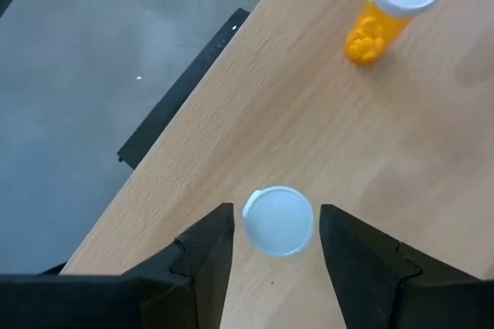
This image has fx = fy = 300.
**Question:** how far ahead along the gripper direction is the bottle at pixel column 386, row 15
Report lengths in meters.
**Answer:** Approx. 0.044 m

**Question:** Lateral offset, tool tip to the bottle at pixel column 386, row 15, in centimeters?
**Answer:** Right 4.6 cm

